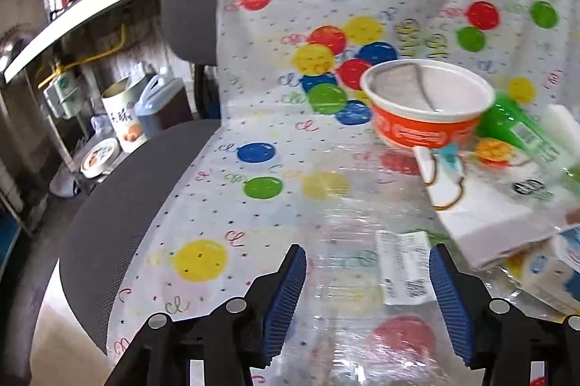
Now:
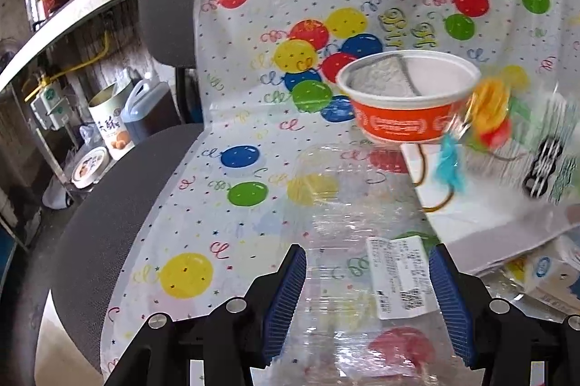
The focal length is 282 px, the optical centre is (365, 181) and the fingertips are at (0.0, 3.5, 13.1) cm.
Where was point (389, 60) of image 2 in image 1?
[404, 68]
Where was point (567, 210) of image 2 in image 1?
[567, 214]
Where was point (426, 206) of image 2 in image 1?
[436, 205]
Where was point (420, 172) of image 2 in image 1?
[431, 174]
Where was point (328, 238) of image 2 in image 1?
[339, 231]
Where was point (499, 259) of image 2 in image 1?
[499, 255]
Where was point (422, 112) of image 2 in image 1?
[442, 125]
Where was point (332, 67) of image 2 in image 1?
[348, 72]
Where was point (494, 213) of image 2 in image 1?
[500, 213]
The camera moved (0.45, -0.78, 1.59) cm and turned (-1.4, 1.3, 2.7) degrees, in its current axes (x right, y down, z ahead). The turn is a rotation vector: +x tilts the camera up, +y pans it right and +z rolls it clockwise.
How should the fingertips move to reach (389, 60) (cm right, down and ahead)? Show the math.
Same point in image 1: (404, 68)
Lens distortion: small
With the camera's turn undone = (404, 68) rotated by (1.4, -1.3, -2.7) degrees = (392, 59)
Shift in x = 392 − 389 = 3 px, too small to triangulate
Depth by eye ≈ 31.5 cm
Right of the camera ≈ 2.8 cm
Down from the camera ≈ -14.5 cm
From the fingertips = (right, down, depth) − fingertips = (2.8, -14.5, 31.5) − (0.0, 3.5, 13.1) = (2.8, -18.0, 18.4) cm
Between the fingers? no
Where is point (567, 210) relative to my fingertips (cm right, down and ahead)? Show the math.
Same point in image 1: (567, 214)
Lens distortion: too large to triangulate
Depth by eye ≈ 15.9 cm
Right of the camera ≈ 14.1 cm
Down from the camera ≈ 2.1 cm
From the fingertips = (right, down, depth) − fingertips = (14.1, 2.1, 15.9) − (0.0, 3.5, 13.1) = (14.1, -1.4, 2.8) cm
Between the fingers? no
